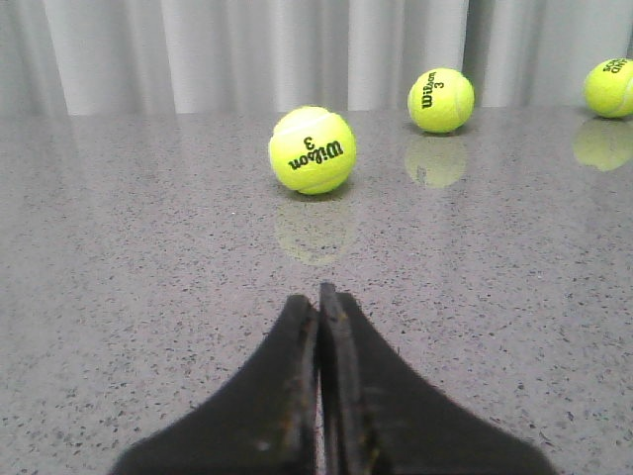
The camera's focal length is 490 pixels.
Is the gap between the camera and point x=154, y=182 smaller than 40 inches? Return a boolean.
True

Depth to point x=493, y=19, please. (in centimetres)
It's 58.9 centimetres away.

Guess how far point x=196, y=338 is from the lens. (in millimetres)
That's 229 millimetres.

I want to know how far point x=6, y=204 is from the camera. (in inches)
I'd estimate 14.9 inches.

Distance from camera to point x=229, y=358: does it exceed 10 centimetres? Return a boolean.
True

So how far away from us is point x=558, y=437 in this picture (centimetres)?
Roughly 17.6 centimetres from the viewpoint.

